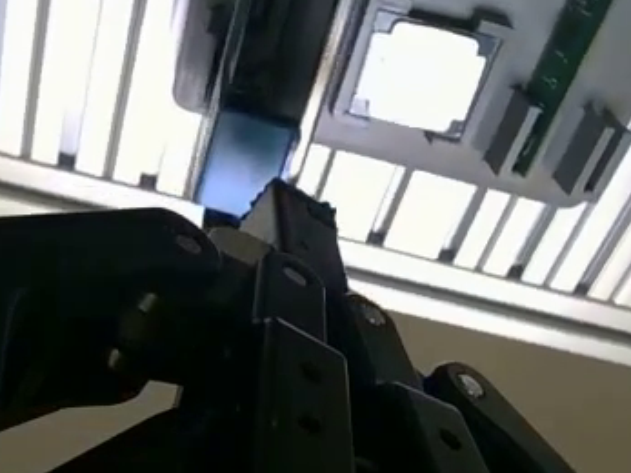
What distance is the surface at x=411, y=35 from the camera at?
29.8cm
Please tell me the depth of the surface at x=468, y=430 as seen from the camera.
10.1cm
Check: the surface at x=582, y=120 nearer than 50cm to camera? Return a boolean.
true
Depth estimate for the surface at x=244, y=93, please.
16.8cm
